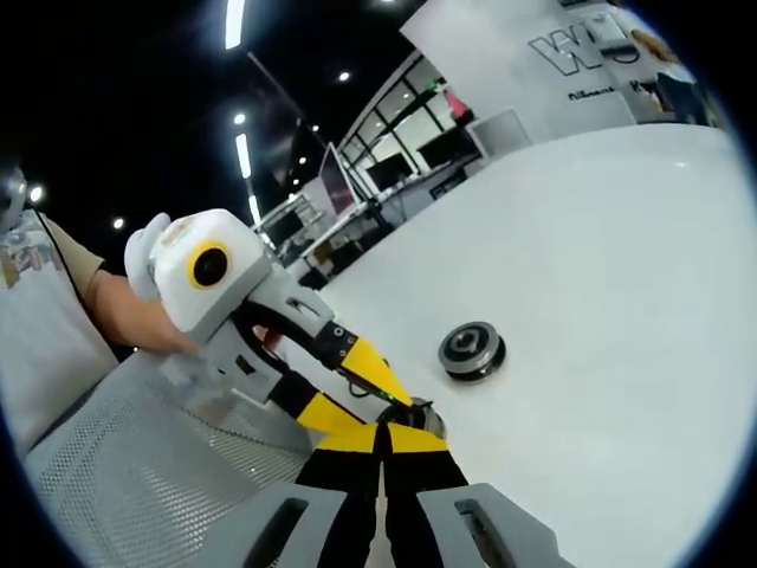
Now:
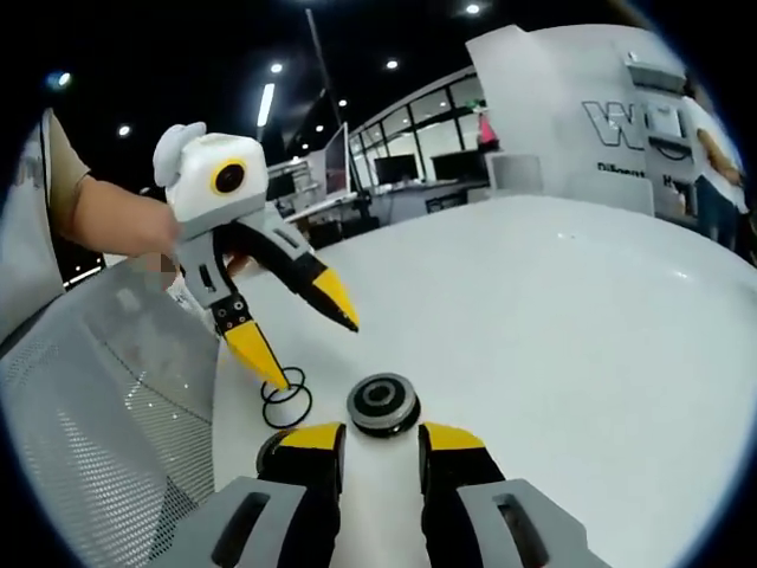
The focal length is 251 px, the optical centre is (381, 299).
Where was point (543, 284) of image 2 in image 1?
[559, 217]
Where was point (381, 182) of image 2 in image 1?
[381, 189]
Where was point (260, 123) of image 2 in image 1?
[245, 174]
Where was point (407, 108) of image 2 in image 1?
[375, 111]
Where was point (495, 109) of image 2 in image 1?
[454, 82]
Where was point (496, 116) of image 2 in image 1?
[459, 88]
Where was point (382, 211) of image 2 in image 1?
[395, 212]
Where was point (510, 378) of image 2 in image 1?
[559, 297]
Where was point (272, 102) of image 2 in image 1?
[249, 150]
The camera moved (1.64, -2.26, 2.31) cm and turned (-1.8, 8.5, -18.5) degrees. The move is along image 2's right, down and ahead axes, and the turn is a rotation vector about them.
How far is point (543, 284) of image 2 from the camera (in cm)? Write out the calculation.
Match in image 1: (559, 217)
Lens distortion: too large to triangulate
Depth: about 25.6 cm
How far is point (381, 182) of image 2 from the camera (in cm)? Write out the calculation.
Match in image 1: (381, 189)
Lens distortion: too large to triangulate
Depth: about 232.8 cm
